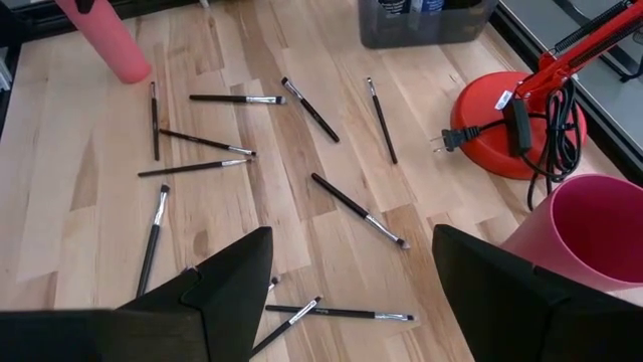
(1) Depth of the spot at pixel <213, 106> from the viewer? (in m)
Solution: 0.447 m
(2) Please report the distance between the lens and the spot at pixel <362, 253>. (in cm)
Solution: 33.9 cm
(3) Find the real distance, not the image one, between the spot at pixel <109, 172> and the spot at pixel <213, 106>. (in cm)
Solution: 15.5 cm
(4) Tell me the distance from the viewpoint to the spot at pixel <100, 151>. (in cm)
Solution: 42.1 cm
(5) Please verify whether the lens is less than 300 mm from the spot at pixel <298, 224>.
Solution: no
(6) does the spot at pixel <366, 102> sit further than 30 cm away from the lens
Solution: yes
